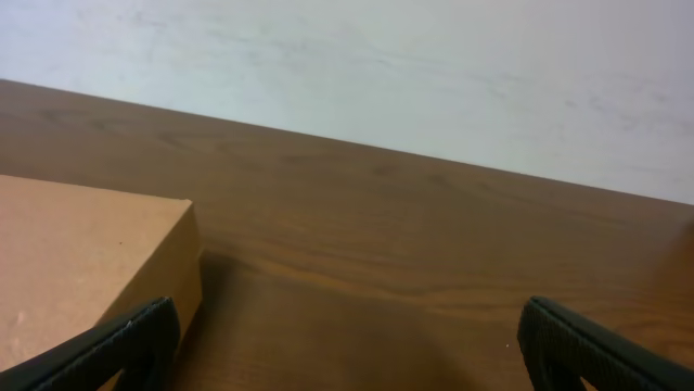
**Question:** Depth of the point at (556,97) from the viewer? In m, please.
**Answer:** about 0.539 metres

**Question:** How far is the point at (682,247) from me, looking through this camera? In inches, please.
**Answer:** about 19.0 inches

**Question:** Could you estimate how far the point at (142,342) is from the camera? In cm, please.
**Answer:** about 8.0 centimetres

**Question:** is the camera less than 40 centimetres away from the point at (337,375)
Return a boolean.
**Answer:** true

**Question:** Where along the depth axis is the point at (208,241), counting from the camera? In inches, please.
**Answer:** about 14.0 inches

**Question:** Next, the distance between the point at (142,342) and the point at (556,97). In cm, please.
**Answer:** about 62.1 centimetres

